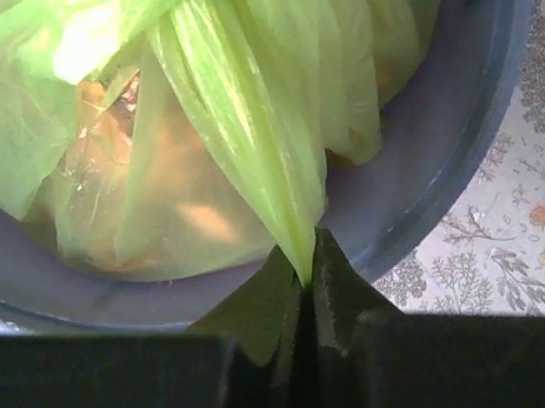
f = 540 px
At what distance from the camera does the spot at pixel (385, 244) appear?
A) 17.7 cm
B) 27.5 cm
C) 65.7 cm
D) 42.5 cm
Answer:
A
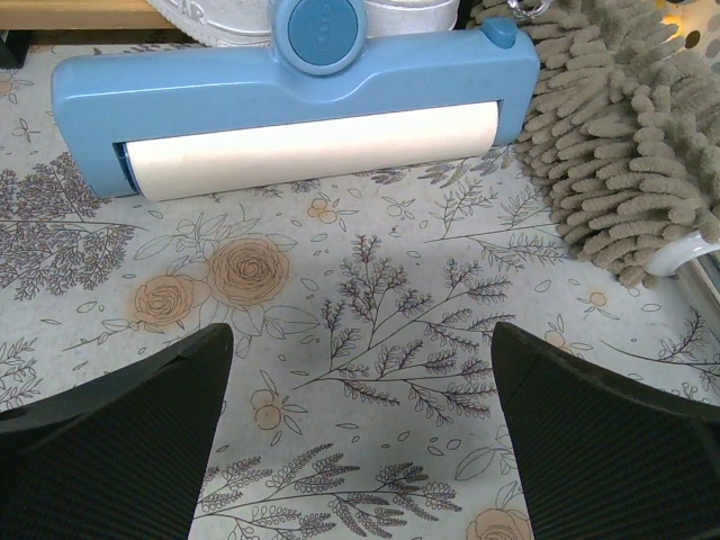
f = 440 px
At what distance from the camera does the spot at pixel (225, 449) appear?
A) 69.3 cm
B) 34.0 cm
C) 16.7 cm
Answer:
C
